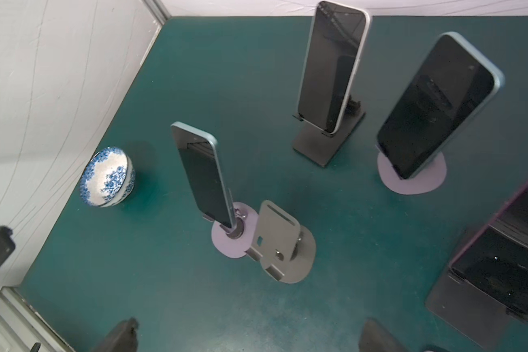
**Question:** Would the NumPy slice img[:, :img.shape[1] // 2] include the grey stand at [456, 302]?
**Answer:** no

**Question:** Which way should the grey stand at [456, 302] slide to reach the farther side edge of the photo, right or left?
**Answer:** left

